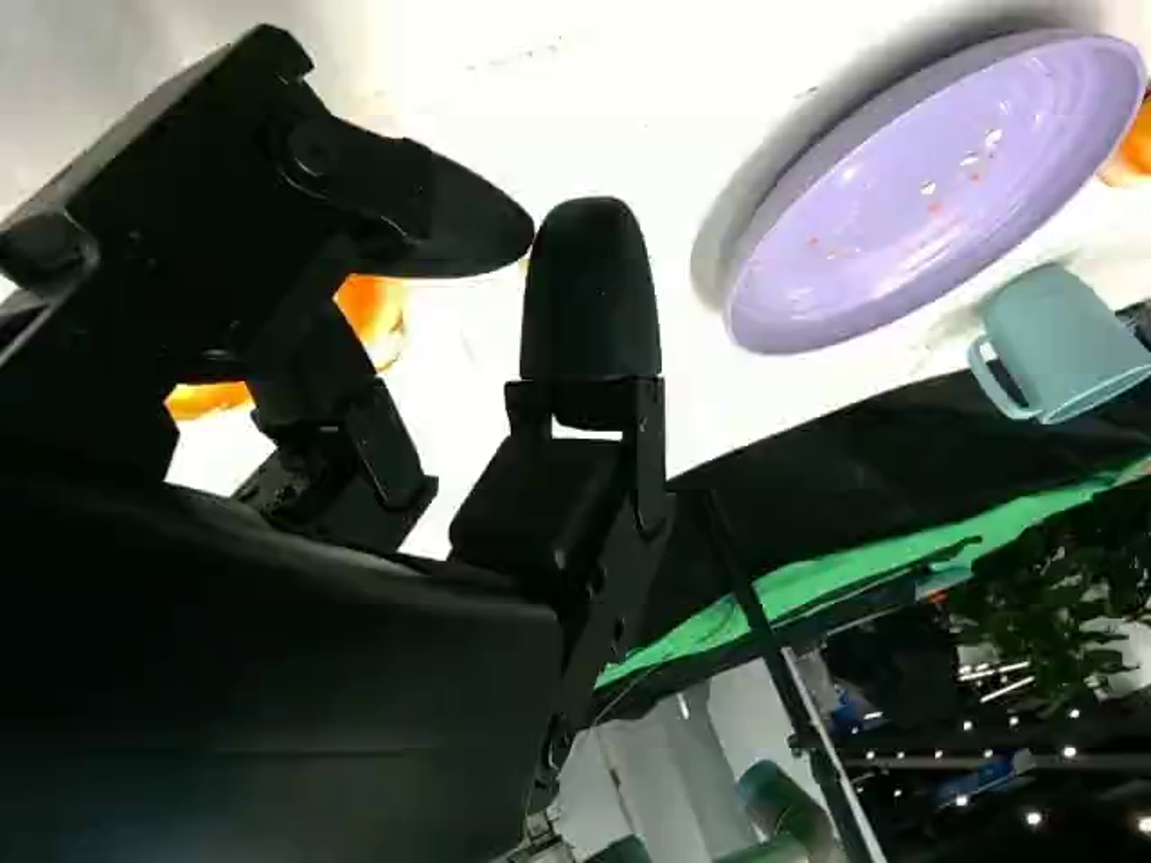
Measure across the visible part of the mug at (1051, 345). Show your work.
Real span ~ 10.6 cm
Endpoints: (1012, 281), (1089, 409)
Span in pixels = sqrt((1089 - 1012)**2 + (409 - 281)**2) = 149 px
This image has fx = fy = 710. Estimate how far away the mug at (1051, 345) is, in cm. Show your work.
Depth = focal length * real span / span in pixels = 710 * 10.6 / 149 = 50.5 cm
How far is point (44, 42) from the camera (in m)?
0.171
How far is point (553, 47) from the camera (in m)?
0.214
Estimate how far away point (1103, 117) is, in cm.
31.9
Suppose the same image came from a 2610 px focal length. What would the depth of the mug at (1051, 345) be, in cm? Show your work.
Depth = focal length * real span / span in pixels = 2610 * 10.6 / 149 = 185.7 cm
